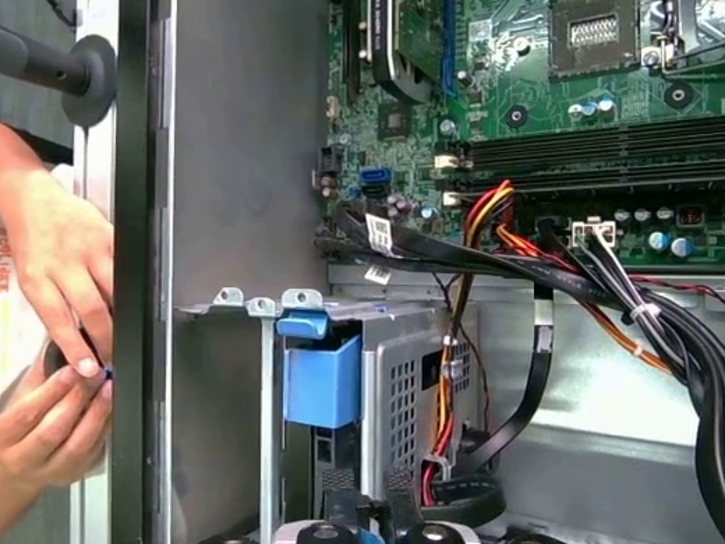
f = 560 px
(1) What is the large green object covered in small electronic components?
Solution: It is a computer motherboard.
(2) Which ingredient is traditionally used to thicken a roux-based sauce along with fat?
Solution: Wheat flour.
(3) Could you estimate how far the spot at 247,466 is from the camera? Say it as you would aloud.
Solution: Eleven inches.
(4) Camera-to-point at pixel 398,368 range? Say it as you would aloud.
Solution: Nine inches.
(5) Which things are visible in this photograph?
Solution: The photograph shows a pair of hands, an open metal computer case, a green circuit board, bundled cables and a blue plastic part.
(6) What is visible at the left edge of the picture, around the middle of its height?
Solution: A person's hands are visible there, working at the side of the case.
